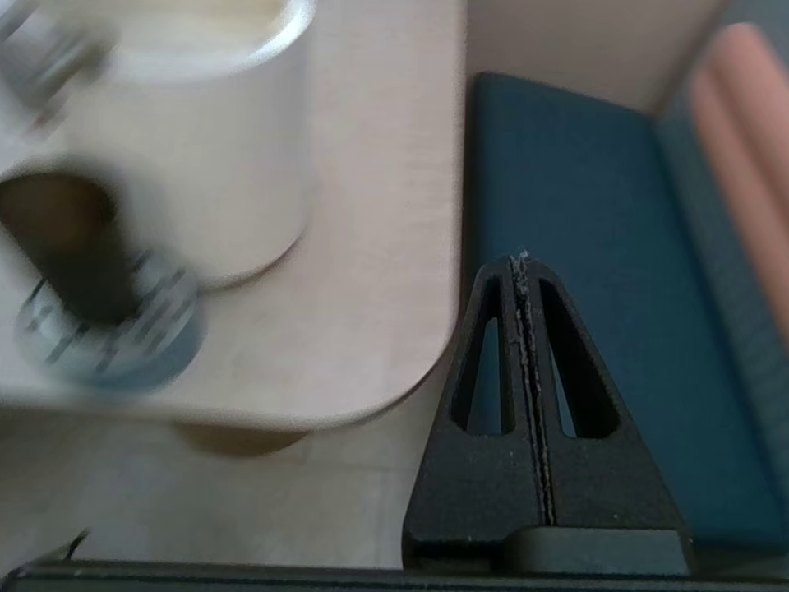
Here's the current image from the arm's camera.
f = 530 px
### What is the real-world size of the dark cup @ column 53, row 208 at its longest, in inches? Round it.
5

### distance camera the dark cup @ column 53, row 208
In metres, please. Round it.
0.36

